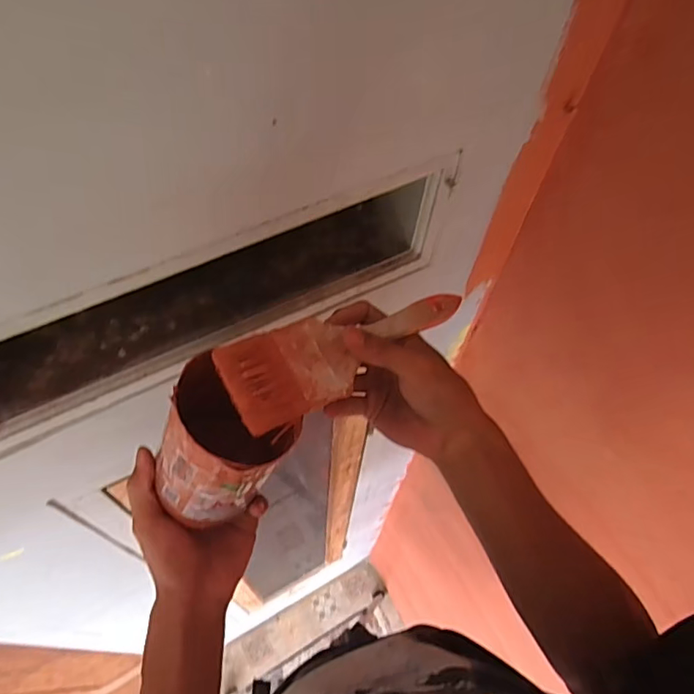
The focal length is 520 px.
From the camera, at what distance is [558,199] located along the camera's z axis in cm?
57.3

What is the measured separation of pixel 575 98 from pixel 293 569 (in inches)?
89.75

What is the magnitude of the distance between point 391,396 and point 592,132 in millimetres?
345

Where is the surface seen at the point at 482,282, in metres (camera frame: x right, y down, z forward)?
(0.187, -0.090, 0.715)

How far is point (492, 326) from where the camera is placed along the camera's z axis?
2.568 feet

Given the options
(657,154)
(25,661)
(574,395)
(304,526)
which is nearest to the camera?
(657,154)

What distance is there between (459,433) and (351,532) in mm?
1514

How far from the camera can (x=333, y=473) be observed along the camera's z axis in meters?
1.12

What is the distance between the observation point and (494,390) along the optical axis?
0.83m

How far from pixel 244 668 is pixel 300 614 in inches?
13.28

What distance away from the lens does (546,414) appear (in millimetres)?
756

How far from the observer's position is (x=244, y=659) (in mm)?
2311

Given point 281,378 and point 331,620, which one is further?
point 331,620

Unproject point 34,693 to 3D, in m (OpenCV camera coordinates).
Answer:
(-0.886, 0.984, 1.465)

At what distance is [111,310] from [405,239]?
1.018ft

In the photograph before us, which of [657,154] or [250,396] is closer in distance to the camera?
[250,396]

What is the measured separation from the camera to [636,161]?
1.575ft

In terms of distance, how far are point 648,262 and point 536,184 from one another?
0.16 metres

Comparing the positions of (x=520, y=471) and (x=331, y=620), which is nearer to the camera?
(x=520, y=471)

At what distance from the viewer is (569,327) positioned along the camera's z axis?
2.119ft

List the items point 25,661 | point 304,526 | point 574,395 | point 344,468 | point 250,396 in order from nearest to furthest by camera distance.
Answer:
point 250,396 → point 574,395 → point 344,468 → point 25,661 → point 304,526

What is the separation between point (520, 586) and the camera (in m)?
0.41

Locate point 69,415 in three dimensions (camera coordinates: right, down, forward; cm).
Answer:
(-24.9, 6.2, 46.5)
